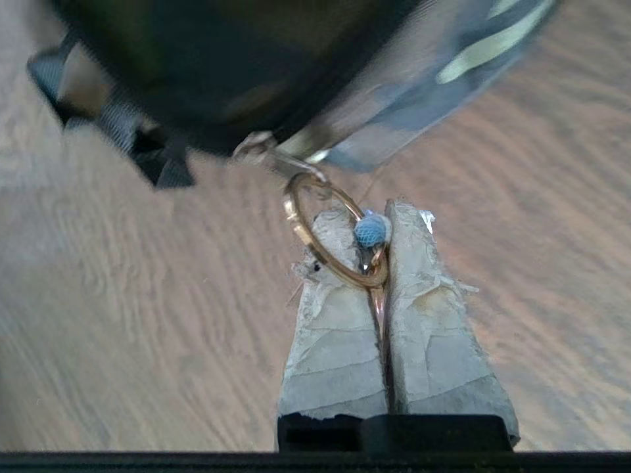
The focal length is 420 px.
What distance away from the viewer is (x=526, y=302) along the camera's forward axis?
24.4 cm

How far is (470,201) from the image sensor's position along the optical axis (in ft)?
0.83

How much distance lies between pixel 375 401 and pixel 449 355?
0.02 m

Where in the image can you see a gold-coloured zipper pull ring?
(332, 237)

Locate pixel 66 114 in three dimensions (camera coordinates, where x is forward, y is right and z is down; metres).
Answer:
(0.380, -0.219, -0.107)

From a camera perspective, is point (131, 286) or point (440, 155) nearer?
point (440, 155)

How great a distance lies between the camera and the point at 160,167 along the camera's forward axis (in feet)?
1.07

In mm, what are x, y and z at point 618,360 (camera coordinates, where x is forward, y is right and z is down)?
(227, 170, 69)

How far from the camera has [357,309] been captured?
0.08 m

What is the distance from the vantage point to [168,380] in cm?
36.6

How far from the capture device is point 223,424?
34.6 centimetres

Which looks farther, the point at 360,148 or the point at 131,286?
the point at 131,286

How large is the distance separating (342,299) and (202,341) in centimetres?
28.7

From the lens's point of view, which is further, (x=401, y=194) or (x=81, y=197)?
(x=81, y=197)

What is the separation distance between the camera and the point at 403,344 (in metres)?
0.08

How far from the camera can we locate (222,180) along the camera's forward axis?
325mm

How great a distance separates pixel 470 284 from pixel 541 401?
81 millimetres
